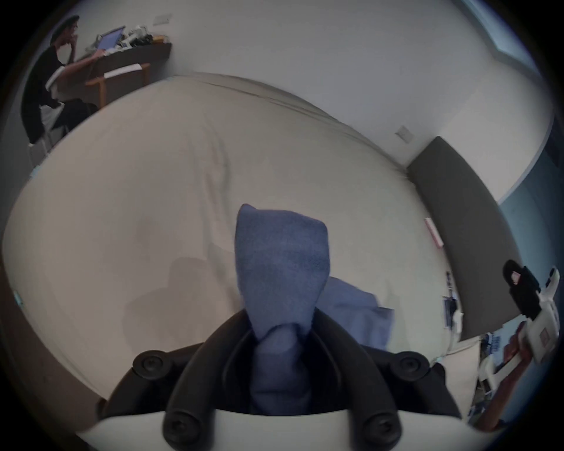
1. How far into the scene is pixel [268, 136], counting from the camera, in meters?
0.499 m
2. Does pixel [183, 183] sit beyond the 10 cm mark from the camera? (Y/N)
Y
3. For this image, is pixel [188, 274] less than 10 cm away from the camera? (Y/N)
N
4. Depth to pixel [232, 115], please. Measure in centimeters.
49.9 cm
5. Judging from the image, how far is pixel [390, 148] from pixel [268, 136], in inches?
50.2 in
